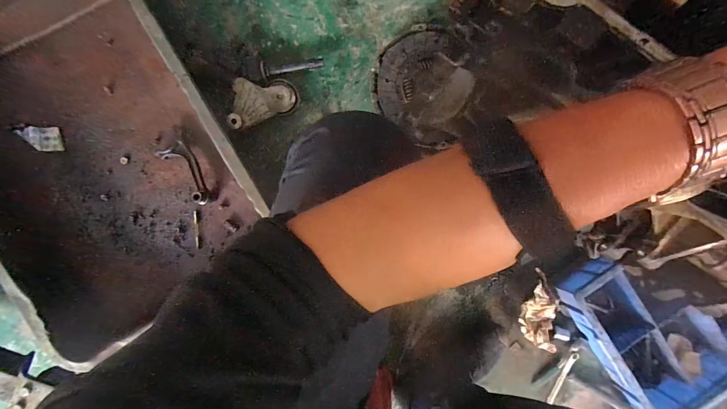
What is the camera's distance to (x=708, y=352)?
62.4 cm

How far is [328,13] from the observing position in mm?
650

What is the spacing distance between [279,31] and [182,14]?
0.567 ft

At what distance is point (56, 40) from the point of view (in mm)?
570

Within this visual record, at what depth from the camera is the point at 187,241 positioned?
2.155 ft

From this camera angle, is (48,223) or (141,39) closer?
(48,223)

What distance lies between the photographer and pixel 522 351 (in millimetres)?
660

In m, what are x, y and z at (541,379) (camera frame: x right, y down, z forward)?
(0.374, 0.366, 0.668)

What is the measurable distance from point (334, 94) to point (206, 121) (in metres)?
0.25

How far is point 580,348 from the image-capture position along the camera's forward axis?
2.161ft

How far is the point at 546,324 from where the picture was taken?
655mm

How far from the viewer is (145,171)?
2.104 feet

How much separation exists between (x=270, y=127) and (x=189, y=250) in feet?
1.01

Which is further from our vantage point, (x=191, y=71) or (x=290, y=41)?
(x=290, y=41)

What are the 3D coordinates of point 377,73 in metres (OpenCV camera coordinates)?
(0.028, -0.256, 0.623)

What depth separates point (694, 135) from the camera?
105 millimetres

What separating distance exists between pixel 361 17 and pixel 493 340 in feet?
2.36

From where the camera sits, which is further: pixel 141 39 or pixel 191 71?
pixel 141 39

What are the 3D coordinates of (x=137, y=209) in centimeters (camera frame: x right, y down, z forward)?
(-45.8, 1.0, 64.5)

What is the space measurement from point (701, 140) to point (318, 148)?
1.908 ft

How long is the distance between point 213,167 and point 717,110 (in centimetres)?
68.0
